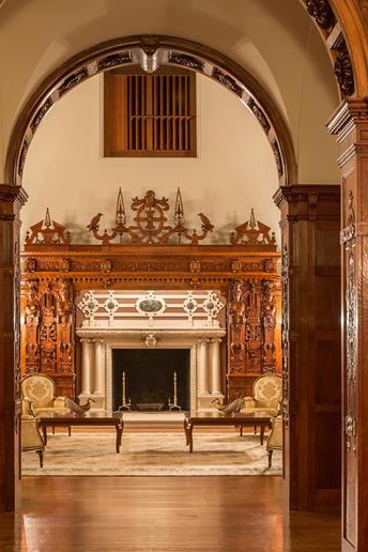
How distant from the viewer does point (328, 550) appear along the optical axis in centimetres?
692

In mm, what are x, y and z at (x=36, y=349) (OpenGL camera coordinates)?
(-2334, -1162, -15598)

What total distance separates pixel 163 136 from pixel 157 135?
0.09 metres

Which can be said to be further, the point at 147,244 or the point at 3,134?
the point at 147,244

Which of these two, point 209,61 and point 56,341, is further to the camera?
point 56,341

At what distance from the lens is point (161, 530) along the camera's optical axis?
7.63m

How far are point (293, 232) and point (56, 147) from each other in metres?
8.01

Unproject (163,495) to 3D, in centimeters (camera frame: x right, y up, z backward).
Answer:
(-20, -206, -931)

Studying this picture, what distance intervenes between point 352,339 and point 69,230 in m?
10.6

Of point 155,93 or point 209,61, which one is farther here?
point 155,93

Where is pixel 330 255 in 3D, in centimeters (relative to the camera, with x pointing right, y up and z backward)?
(128, 18, -864)

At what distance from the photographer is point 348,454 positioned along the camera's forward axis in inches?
234

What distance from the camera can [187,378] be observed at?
1629 cm

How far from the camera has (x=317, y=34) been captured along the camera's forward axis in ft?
26.3

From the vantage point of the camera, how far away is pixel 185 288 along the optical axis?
15798 millimetres

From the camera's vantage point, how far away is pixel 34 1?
785cm

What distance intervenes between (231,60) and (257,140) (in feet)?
23.5

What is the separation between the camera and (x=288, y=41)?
8195 millimetres

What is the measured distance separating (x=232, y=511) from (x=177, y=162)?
8.62 meters

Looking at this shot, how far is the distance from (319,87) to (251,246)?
7403 millimetres

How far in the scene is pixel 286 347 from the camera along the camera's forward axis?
8871 millimetres
